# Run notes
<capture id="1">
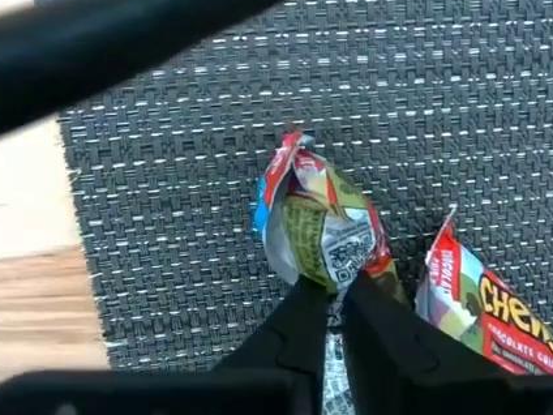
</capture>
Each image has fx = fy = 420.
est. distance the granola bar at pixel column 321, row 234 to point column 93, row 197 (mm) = 65
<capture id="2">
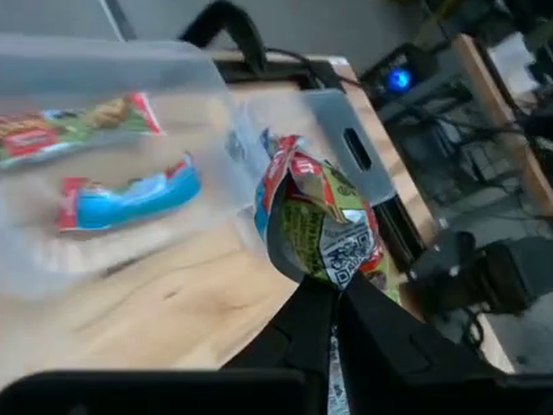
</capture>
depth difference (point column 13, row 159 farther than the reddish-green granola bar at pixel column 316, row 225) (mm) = 183
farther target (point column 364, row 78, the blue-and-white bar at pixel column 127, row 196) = point column 364, row 78
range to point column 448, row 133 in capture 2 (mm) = 2749
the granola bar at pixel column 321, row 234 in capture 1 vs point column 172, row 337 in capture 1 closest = granola bar at pixel column 321, row 234 in capture 1
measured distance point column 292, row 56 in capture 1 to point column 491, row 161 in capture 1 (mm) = 66
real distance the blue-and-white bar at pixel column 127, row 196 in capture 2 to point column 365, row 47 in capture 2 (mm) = 3166
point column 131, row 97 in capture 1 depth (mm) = 114
